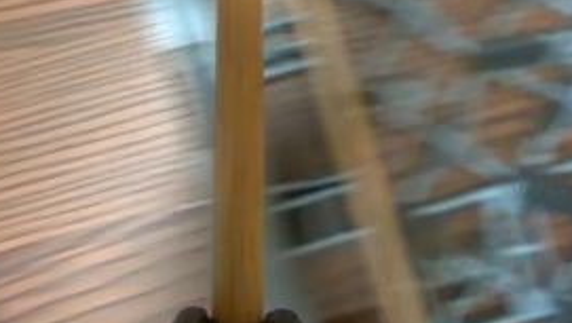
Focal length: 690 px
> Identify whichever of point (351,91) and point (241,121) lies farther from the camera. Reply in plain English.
Point (351,91) is farther.
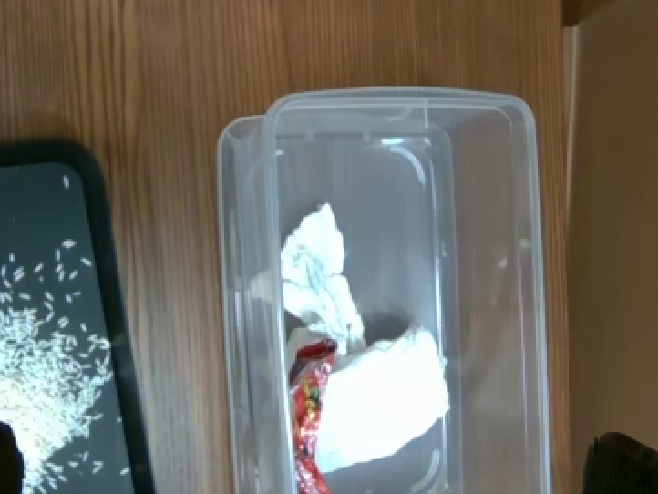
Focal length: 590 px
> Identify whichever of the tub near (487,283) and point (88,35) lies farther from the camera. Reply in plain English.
The tub near (487,283) is farther.
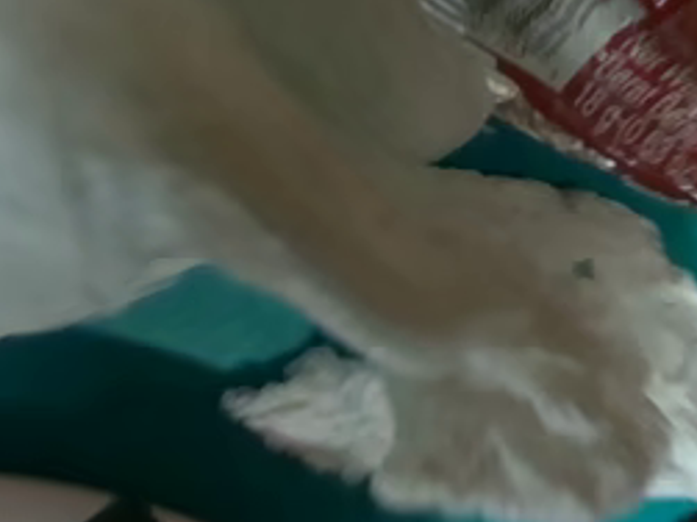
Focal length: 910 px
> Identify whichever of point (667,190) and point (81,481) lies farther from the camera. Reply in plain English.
Point (81,481) is farther.
